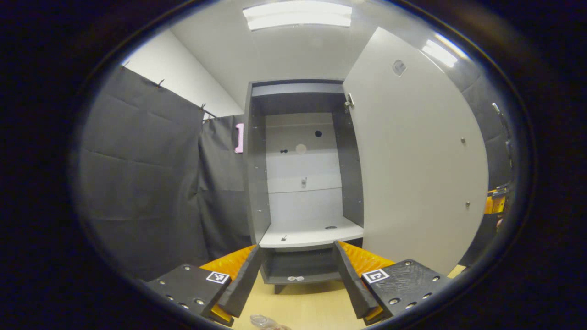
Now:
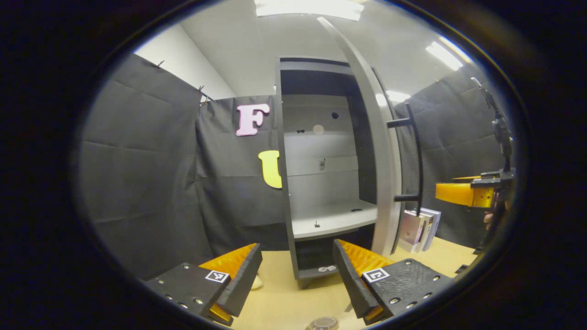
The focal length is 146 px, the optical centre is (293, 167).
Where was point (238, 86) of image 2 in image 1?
[245, 101]
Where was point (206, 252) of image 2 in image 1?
[203, 256]
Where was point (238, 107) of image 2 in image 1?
[237, 125]
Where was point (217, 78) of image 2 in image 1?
[222, 94]
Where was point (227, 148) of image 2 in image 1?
[226, 164]
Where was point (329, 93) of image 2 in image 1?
[313, 110]
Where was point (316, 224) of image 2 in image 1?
[283, 238]
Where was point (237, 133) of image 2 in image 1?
[236, 150]
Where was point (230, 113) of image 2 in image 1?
[230, 131]
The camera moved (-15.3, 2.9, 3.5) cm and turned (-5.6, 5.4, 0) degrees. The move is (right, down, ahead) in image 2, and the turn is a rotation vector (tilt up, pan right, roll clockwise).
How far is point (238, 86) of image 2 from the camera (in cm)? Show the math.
Same point in image 1: (245, 101)
Lens distortion: too large to triangulate
Depth: about 237.9 cm
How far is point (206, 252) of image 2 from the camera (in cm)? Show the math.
Same point in image 1: (203, 256)
Lens distortion: too large to triangulate
Depth: about 83.2 cm
